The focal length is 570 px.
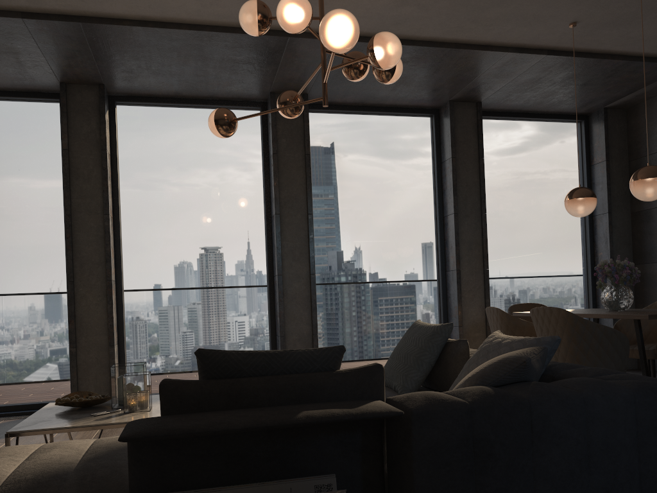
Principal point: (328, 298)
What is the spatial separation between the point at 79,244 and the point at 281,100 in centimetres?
249

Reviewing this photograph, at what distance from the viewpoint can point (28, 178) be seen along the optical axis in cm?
533

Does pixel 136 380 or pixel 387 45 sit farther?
pixel 136 380

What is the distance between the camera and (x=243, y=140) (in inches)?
228

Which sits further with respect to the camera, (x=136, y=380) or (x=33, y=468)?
(x=136, y=380)

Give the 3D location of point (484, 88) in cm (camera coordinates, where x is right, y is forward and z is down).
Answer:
(157, 571, -212)

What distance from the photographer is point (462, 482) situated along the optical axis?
1807mm

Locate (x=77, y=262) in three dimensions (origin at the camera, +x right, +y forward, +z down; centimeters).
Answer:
(-229, 517, -33)

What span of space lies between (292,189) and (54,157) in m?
2.27

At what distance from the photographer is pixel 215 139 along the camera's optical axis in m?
5.74

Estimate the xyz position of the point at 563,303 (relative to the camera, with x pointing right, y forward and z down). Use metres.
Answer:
(2.76, 6.65, 0.06)

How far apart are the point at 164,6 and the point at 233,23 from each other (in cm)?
52

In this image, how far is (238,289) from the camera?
5.77m

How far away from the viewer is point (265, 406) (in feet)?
6.22

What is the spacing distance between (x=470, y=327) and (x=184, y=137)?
140 inches

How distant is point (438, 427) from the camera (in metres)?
1.80

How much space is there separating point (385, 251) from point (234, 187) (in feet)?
5.71

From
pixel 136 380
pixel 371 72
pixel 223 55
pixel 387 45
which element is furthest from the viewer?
pixel 371 72

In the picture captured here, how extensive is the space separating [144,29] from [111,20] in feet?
0.74

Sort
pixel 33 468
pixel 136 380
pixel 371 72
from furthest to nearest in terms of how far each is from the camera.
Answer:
pixel 371 72
pixel 136 380
pixel 33 468

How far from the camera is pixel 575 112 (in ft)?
21.6

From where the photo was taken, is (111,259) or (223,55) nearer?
(223,55)

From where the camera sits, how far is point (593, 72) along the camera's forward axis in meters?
5.42
